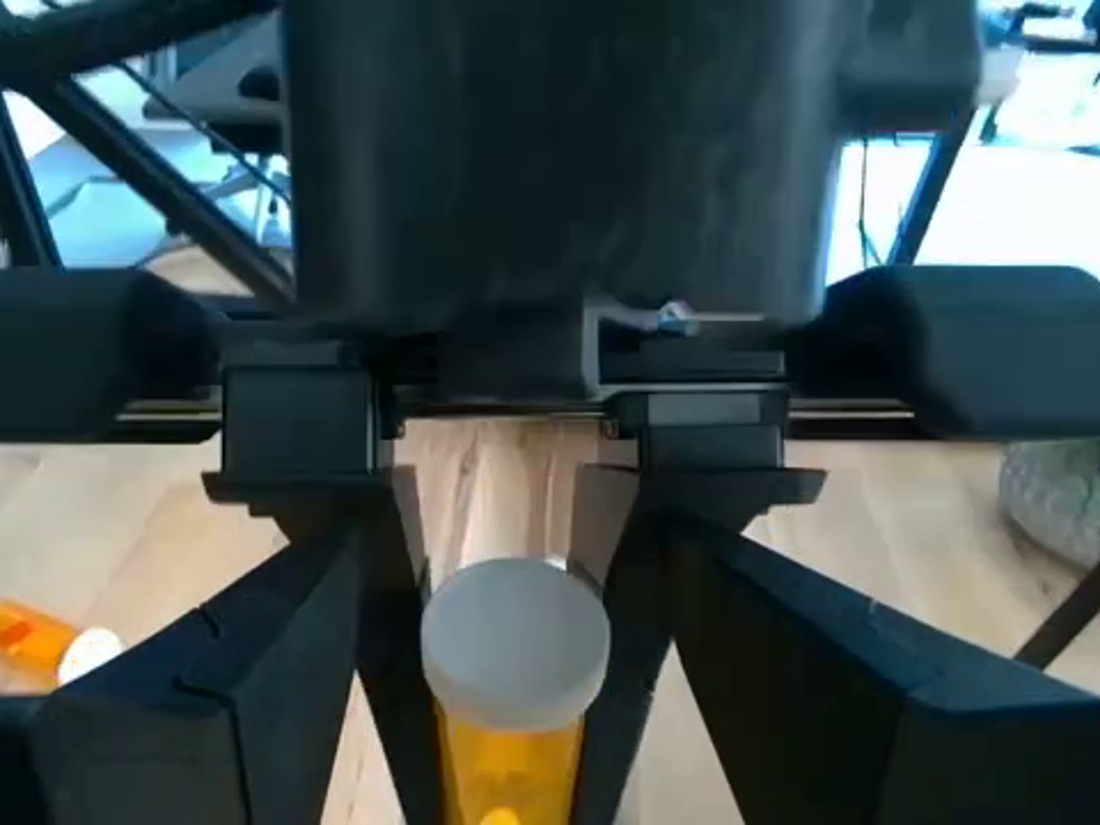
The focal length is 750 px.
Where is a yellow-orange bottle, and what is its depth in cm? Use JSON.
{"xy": [516, 629], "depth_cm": 10.1}
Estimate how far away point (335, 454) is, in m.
0.11
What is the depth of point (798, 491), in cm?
11.8
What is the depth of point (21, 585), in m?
0.37
